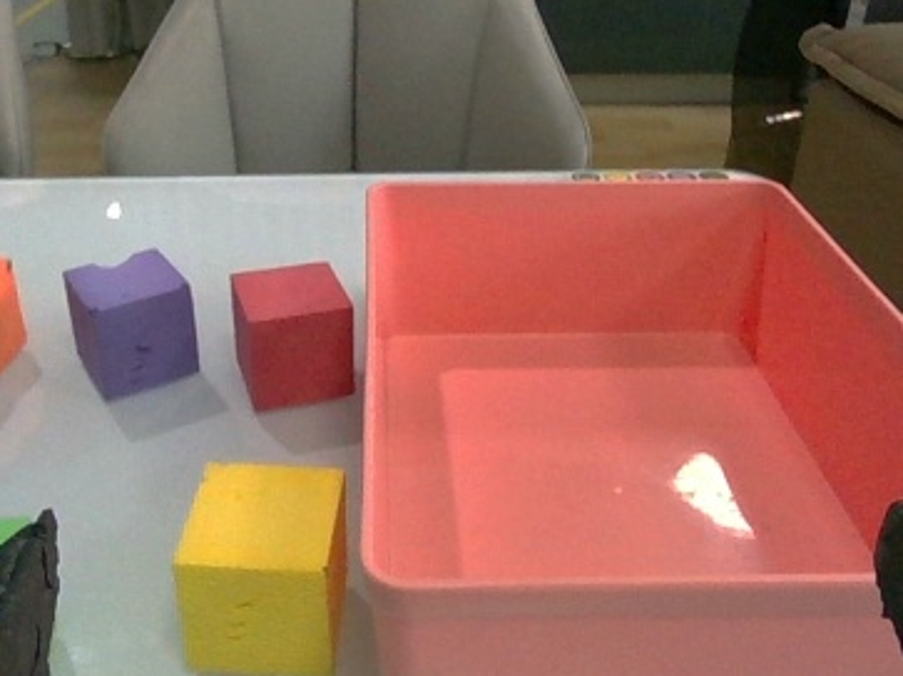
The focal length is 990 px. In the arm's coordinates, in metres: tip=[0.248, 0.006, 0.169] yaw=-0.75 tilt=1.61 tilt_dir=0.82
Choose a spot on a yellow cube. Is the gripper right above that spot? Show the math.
Yellow cube: at (264, 567)
Where the gripper would land: below the picture
Gap right in the picture ≈ -0.045 m
Gap up in the picture ≈ 0.208 m
Picture right, in the arm's axes = (cos(yaw), sin(yaw)) = (cos(-0.75), sin(-0.75)) = (0.732, -0.682)
Picture up, in the arm's axes = (-sin(yaw), cos(yaw)) = (0.682, 0.732)
Move = gap right * picture right + gap up * picture up = -0.045 * (0.732, -0.682) + 0.208 * (0.682, 0.732) = (0.109, 0.183) m
New position = tip + move = (0.248, 0.006) + (0.109, 0.183) = (0.357, 0.189) m
Distance to move = sqrt(0.109^2 + 0.183^2) = 0.213 m
Lined up (within 0.02 m)? 0.213 >= 0.02, so no
